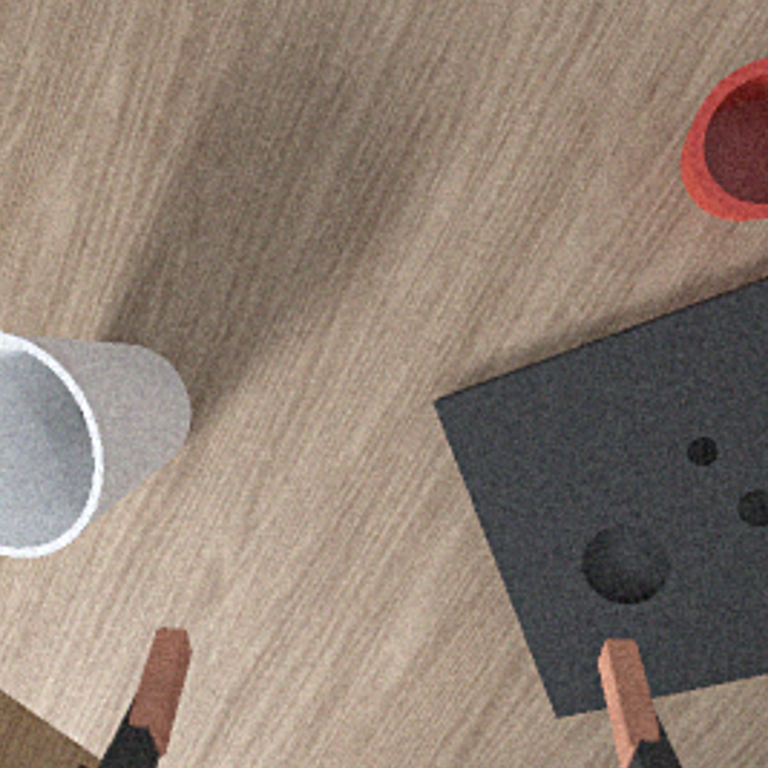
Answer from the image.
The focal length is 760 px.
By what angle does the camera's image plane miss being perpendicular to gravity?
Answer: 17 degrees.
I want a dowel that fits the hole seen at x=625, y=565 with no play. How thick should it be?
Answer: 3.0 centimetres.
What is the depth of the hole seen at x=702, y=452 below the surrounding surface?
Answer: 0.6 centimetres.
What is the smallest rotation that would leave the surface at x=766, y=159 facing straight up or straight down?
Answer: 0 degrees.
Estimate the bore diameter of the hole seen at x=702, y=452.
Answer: 1.0 centimetres.
